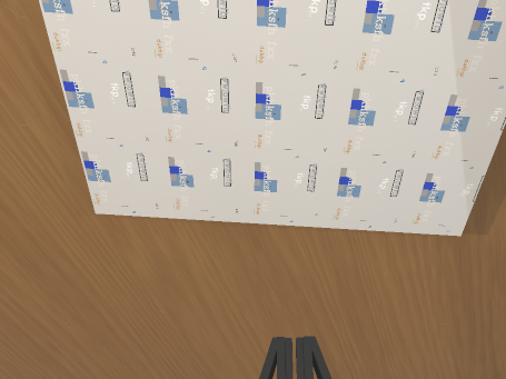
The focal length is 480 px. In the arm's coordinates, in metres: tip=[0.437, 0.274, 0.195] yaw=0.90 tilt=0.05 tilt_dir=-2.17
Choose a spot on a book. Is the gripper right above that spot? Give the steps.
Book: pixel (286, 73)
Going straight down, the gripper lands at: (300, 55)
Offset right in the image ≈ -0.008 m
Offset up in the image ≈ -0.010 m
Image right, in the arm's axes = (cos(yaw), sin(yaw)) = (cos(0.90), sin(0.90)) = (0.622, 0.783)
Image up, in the arm's axes = (-sin(yaw), cos(yaw)) = (-0.783, 0.622)
Move = offset right × image right + offset up × image up = -0.008 × (0.622, 0.783) + (-0.010) × (-0.783, 0.622) = (0.003, -0.012) m
Goal = tip + move = (0.437, 0.274) + (0.003, -0.012) = (0.440, 0.262) m
Distance to move = √(0.003² + (-0.012)²) = 0.012 m
Lined up (within 0.02 m)? 0.012 < 0.02, so yes
